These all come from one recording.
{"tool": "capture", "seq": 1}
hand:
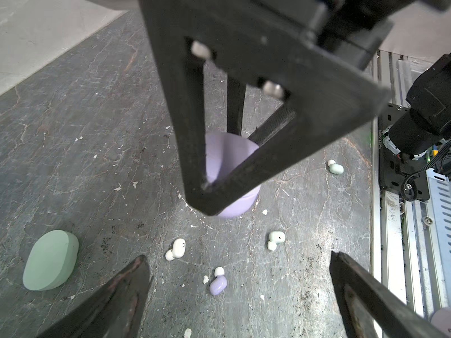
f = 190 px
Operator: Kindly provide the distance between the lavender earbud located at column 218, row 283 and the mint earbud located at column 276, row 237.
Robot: Estimated: 8.8 cm.
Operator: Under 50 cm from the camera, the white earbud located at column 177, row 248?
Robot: Yes
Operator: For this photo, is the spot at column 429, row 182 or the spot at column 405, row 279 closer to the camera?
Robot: The spot at column 405, row 279.
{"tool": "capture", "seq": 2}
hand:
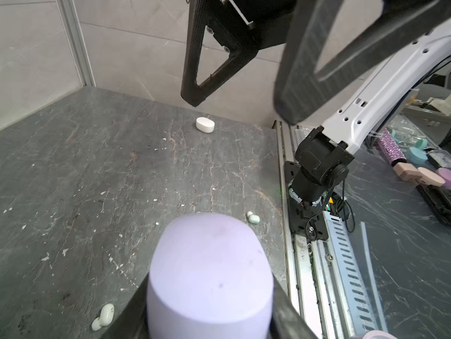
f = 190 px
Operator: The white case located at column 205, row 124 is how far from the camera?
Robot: 56.2 cm or so.
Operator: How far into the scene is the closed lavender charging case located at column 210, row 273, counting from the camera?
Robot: The closed lavender charging case located at column 210, row 273 sits about 6.0 cm away.
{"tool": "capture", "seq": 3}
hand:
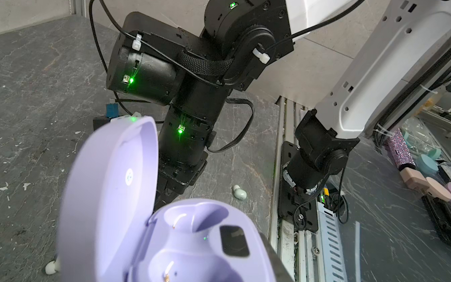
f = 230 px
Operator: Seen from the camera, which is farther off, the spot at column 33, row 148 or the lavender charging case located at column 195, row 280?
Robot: The spot at column 33, row 148 is more distant.
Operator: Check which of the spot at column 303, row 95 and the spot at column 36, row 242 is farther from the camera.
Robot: The spot at column 303, row 95, it's more distant.
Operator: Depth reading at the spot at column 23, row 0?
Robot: Depth: 51.8 cm.
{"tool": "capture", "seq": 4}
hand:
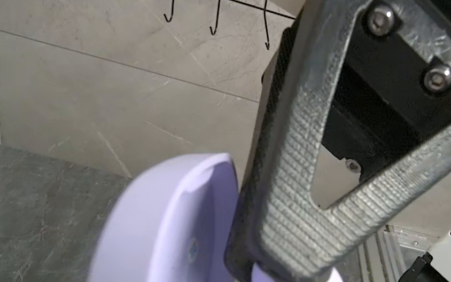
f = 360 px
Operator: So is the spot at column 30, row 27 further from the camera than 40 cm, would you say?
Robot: Yes
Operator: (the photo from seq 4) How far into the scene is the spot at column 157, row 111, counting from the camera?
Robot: Roughly 73.6 cm.
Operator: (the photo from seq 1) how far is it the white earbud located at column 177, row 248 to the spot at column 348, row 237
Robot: The distance is about 23.5 cm.
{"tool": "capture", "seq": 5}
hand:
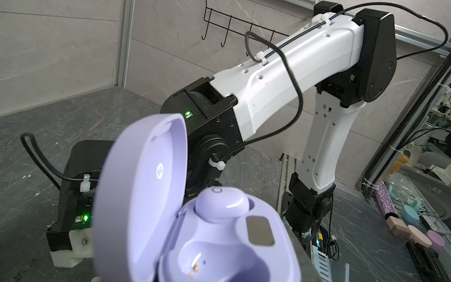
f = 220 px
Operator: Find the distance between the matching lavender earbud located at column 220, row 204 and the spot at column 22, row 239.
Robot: Close to 42.9 cm.
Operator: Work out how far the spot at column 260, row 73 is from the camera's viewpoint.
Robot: Roughly 21.6 cm from the viewpoint.
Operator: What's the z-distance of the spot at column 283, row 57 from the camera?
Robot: Maybe 21.4 cm.
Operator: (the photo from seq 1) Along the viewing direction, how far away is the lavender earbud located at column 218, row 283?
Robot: The depth is 22.9 cm.
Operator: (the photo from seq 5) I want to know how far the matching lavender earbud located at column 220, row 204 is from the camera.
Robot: About 8.2 cm from the camera.
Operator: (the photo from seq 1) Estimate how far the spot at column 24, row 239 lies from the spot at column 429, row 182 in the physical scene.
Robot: ~61.0 cm
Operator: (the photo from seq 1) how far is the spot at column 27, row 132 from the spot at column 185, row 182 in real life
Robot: My estimate is 43.4 cm.
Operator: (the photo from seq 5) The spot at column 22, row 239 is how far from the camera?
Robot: The spot at column 22, row 239 sits about 35.6 cm away.
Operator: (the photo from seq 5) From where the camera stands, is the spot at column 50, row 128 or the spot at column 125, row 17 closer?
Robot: The spot at column 50, row 128 is the nearer one.
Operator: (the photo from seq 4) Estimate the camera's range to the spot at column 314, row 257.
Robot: The camera is 7.1 cm from the spot at column 314, row 257.
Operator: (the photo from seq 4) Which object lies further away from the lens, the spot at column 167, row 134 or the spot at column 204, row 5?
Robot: Farther: the spot at column 167, row 134
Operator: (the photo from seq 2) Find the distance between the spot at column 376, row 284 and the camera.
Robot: Approximately 34.8 cm.
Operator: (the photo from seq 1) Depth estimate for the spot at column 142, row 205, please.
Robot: That's 29.2 cm.
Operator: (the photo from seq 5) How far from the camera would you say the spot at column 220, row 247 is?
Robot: The depth is 7.1 cm.
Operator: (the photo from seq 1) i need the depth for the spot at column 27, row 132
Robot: 36.2 cm from the camera.
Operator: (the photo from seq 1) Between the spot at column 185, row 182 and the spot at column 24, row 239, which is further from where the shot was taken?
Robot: The spot at column 24, row 239 is deeper.
